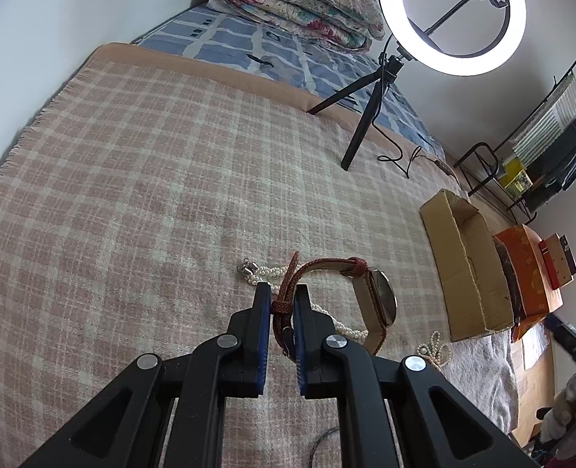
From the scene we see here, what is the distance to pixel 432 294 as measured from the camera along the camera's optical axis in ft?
1.116

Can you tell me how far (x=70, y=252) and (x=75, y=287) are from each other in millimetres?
33

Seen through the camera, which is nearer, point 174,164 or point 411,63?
point 174,164

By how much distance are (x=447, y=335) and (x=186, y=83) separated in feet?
1.863

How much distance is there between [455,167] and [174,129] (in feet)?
7.250

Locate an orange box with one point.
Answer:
(530, 271)

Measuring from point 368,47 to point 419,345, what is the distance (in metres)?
1.147

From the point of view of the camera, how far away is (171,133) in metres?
0.280

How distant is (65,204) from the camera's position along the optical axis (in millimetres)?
178

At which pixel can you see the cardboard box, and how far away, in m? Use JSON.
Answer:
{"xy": [463, 263], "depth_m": 0.323}

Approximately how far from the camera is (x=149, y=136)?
26.2cm

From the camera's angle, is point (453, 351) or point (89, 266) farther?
point (453, 351)

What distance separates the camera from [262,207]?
28.6 cm

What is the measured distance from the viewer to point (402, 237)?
1.222 ft

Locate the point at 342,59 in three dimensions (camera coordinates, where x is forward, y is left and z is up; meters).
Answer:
(0.881, -0.234, 0.725)

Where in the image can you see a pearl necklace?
(256, 273)

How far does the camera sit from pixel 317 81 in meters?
0.610

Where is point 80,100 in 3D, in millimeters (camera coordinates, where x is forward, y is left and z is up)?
(236, 290, 185)

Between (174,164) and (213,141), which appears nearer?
(174,164)

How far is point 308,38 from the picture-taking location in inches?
33.40

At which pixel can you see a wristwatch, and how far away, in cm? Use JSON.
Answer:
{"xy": [379, 301], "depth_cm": 11.4}
